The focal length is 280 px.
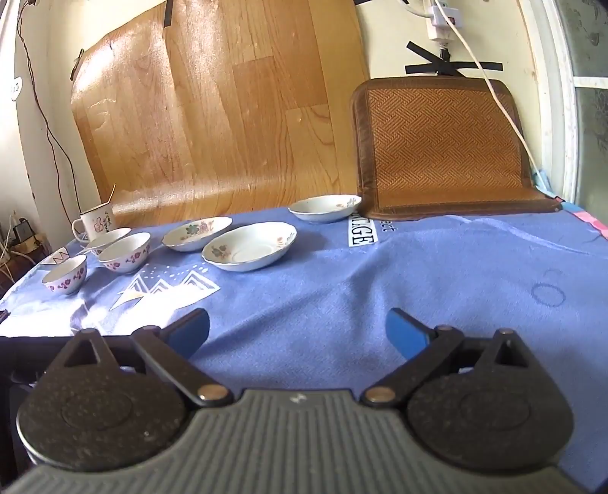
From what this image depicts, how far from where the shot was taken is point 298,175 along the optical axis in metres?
0.573

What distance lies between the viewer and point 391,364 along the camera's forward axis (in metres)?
0.161

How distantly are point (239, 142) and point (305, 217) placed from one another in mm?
267

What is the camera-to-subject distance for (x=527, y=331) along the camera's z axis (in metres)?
0.148

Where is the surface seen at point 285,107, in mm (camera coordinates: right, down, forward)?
(-20, -270, 518)

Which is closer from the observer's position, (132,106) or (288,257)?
(288,257)

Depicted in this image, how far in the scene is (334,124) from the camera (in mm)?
519

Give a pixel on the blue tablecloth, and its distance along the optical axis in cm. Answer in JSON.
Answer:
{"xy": [418, 266], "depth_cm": 25.0}

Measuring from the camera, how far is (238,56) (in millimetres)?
477

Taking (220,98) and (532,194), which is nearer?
(532,194)

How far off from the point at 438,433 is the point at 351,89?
22.00 inches

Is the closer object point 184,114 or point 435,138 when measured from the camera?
point 435,138

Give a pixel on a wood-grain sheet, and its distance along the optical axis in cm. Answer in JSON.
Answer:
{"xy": [212, 114], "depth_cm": 54.4}

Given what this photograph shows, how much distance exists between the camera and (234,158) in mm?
581

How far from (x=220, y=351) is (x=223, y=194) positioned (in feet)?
1.523

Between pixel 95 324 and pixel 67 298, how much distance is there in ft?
0.425

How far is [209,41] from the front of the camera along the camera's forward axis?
1.531 ft

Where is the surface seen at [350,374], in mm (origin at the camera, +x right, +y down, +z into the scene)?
(35, 82, 162)

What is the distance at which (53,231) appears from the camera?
0.624 m
